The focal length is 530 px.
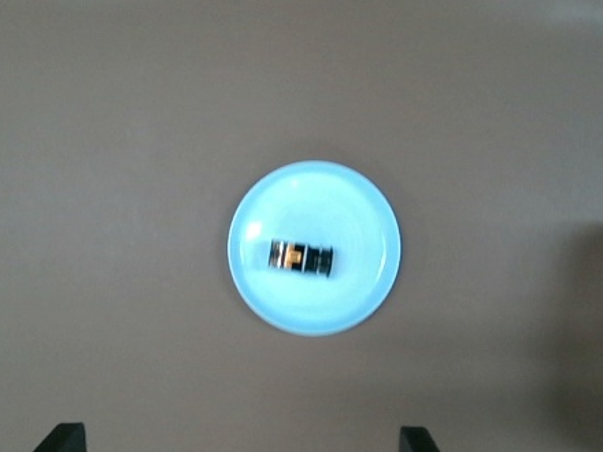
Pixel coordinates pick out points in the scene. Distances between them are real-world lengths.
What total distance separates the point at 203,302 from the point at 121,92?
25.6 centimetres

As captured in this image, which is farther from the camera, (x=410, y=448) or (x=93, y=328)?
(x=93, y=328)

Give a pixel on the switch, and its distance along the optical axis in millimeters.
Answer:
(302, 256), 560 millimeters

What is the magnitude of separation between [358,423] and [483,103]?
382mm

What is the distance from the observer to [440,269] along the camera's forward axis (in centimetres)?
59.4

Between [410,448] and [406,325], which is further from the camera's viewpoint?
[406,325]

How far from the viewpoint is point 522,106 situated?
608 millimetres

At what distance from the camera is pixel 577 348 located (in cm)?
59.0

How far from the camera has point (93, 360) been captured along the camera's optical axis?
1.904ft

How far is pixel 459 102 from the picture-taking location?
23.92 inches

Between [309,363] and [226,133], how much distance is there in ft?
0.897

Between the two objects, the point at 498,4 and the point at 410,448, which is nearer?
the point at 410,448

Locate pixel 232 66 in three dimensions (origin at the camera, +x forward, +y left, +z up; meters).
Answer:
(0.607, 0.079, 0.180)

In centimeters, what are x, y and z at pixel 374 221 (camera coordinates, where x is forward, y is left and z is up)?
(58.8, -8.0, 0.5)

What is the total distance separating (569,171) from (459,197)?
12.5 centimetres

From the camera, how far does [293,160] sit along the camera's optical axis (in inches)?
23.65

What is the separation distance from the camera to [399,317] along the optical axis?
1.935ft

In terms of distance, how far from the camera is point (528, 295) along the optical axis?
1.947 feet
